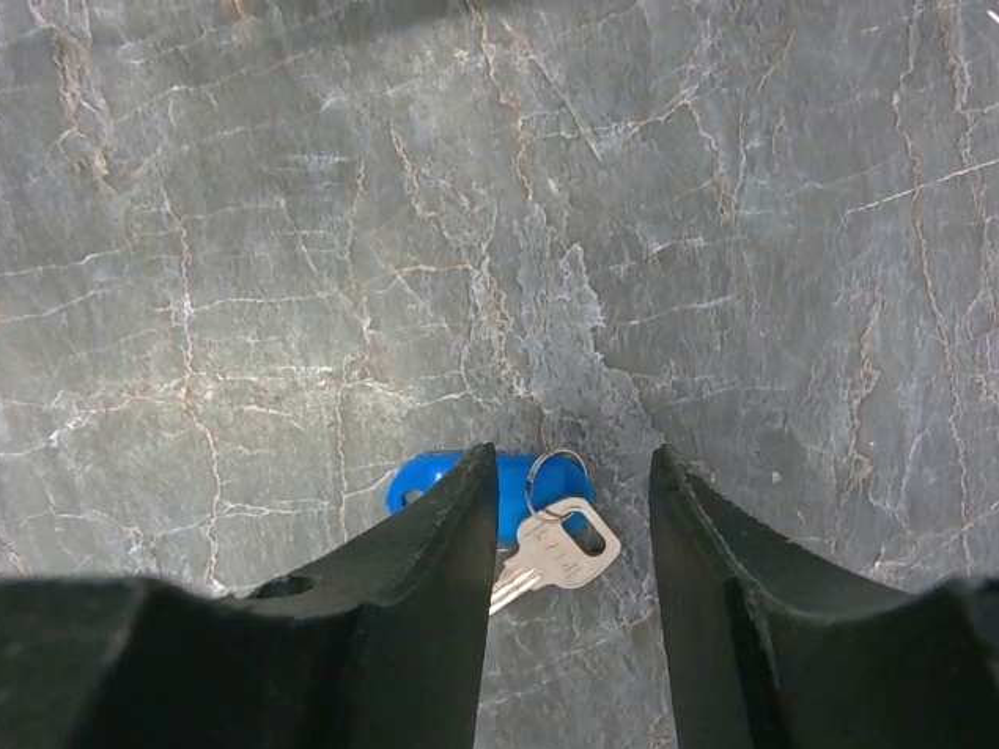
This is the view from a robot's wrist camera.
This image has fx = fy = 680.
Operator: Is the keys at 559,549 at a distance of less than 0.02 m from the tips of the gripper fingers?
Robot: No.
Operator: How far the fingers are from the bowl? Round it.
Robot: Not in frame.
